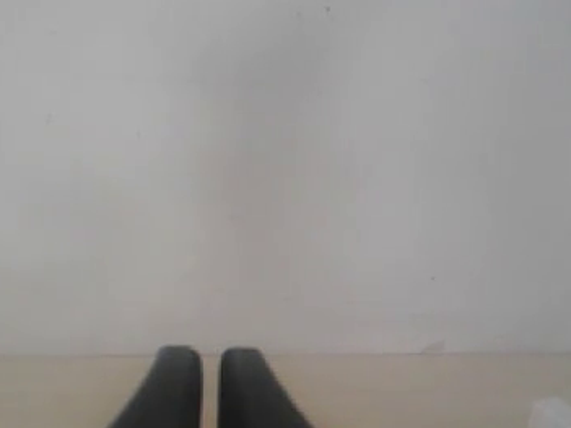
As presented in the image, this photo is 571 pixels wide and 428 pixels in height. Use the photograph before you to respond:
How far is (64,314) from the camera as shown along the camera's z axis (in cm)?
57.4

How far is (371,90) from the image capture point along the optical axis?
57.7 cm

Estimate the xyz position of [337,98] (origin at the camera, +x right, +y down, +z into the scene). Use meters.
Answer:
(0.036, -0.082, 0.572)

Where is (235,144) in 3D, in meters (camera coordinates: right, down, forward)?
(-0.036, -0.049, 0.563)

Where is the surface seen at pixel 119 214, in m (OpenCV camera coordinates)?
(-0.117, 0.000, 0.558)

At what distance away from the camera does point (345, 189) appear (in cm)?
59.8

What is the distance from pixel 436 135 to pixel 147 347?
0.268 metres

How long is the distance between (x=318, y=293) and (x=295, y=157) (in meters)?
0.114

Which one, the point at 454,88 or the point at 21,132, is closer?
the point at 21,132

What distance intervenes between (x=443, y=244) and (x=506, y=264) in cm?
6.1

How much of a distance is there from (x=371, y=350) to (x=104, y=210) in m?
0.248

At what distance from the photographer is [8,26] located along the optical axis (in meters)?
0.495

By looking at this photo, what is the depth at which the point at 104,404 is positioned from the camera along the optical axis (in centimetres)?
53.7

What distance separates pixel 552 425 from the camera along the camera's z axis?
0.453m

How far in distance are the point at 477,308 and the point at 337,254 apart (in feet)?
0.443

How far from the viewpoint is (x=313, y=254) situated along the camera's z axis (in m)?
0.611

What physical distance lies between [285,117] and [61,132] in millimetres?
156

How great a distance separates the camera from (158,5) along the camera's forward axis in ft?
1.693

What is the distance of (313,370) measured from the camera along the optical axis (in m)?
0.621

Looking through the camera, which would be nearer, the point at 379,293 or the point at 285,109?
the point at 285,109

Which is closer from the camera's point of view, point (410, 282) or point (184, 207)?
point (184, 207)
